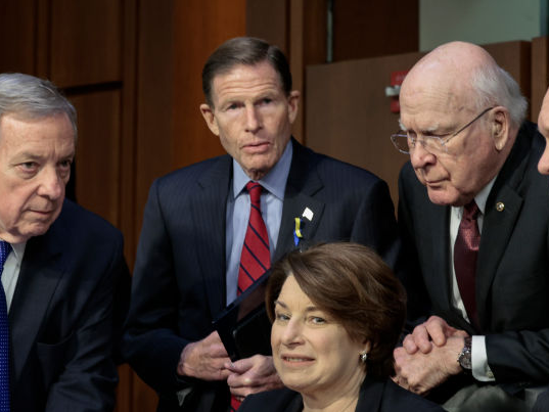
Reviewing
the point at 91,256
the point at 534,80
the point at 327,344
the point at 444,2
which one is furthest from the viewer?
the point at 444,2

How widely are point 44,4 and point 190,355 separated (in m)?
3.36

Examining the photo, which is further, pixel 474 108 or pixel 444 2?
pixel 444 2

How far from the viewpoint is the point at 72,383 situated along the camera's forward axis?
110 inches

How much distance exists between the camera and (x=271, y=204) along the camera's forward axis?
3.15 meters

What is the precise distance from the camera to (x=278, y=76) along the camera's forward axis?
3.19 metres

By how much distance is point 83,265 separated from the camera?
9.49 ft

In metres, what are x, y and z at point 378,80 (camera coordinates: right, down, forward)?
(0.40, -0.48, 4.62)

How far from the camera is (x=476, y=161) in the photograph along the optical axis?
2.83 m

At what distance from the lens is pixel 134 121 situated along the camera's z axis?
5.53m

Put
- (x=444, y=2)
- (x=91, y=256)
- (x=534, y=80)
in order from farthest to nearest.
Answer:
1. (x=444, y=2)
2. (x=534, y=80)
3. (x=91, y=256)

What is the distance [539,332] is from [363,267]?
0.47 metres

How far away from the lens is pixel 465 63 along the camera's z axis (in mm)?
2926

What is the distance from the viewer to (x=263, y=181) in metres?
3.15

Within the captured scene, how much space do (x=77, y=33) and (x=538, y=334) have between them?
358 centimetres

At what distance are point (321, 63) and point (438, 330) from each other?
226cm

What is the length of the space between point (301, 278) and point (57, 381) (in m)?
0.68

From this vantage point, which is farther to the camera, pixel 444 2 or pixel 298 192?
pixel 444 2

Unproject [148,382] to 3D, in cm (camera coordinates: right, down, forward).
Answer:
(-32, 45, 310)

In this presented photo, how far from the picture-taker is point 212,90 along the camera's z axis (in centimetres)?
322

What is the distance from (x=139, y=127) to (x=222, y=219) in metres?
2.42

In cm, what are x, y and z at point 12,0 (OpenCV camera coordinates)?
(-130, -102, 600)

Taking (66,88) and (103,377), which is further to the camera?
(66,88)
